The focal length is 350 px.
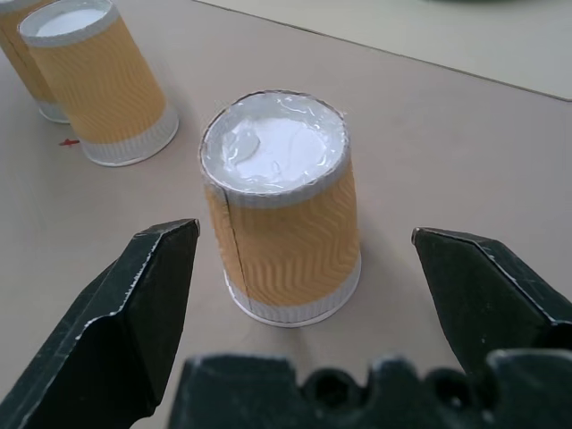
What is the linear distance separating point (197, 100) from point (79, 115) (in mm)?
101

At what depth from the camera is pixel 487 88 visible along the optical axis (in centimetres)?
27.9

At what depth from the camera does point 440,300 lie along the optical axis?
9.0 cm

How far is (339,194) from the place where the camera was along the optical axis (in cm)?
12.8

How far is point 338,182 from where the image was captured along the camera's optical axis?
12.5 centimetres

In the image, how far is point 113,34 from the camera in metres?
0.208

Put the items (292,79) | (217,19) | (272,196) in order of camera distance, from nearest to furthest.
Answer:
(272,196)
(292,79)
(217,19)

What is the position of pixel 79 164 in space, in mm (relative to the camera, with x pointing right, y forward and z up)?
(-147, 257, 36)

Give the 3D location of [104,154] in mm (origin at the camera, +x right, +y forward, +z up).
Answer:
(-119, 238, 40)

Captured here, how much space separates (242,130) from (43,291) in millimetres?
149

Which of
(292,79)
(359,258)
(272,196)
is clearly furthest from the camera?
(292,79)

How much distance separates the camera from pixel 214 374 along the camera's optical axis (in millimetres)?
50

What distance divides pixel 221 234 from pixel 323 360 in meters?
0.075

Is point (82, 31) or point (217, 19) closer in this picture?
point (82, 31)

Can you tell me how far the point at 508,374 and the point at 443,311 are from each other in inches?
1.50

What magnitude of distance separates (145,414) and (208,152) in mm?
86

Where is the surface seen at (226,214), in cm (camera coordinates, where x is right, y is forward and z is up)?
(-1.9, 12.8, 0.0)

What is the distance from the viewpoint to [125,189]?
0.237 meters

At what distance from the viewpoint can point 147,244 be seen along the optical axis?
0.072 metres

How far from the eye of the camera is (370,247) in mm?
192

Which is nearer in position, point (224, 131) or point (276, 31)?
point (224, 131)

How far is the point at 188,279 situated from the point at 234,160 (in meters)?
0.050

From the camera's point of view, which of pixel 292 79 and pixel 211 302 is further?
pixel 292 79
